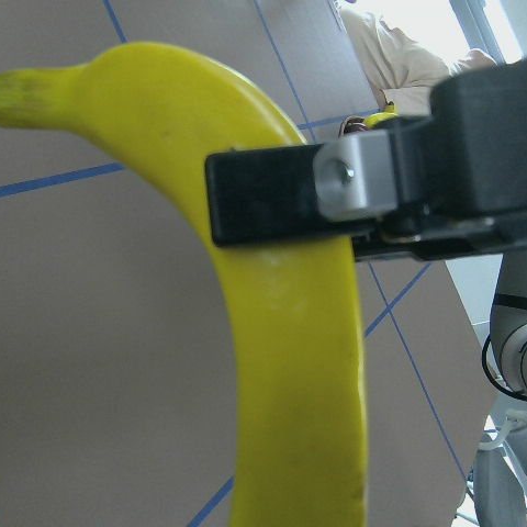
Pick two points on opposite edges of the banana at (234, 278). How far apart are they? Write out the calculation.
Physical size ≈ 14.7 cm
Endpoints: (99, 56), (365, 491)
Size in the image = sqrt((365 - 99)^2 + (491 - 56)^2) = 510 px
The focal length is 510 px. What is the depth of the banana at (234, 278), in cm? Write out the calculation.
Depth = focal length * physical size / size in the image = 510 * 14.7 / 510 = 14.7 cm
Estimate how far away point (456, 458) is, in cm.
106.2
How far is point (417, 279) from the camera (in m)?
1.175
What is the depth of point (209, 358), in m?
0.635
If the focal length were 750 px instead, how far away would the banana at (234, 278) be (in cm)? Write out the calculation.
Depth = focal length * physical size / size in the image = 750 * 14.7 / 510 = 21.6 cm
